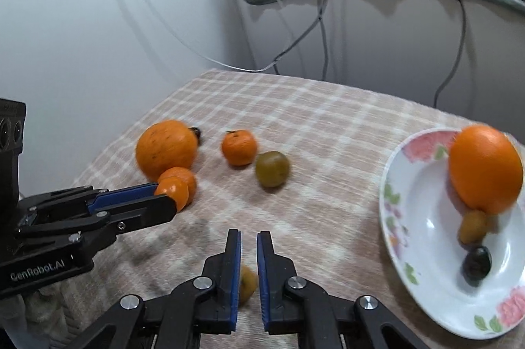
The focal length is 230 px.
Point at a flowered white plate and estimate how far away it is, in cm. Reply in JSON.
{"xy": [421, 208], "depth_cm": 14.3}
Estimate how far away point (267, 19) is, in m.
0.45
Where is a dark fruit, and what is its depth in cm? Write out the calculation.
Pixel: (272, 165)
Endpoints: (272, 151), (272, 187)
Size in the image = 187 - 151 = 36 px
Physical size: about 3.1 cm
Distance from the camera = focal length * physical size / size in the image = 230 * 3.1 / 36 = 19.8 cm
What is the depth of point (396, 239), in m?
0.12
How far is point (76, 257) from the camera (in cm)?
8.5
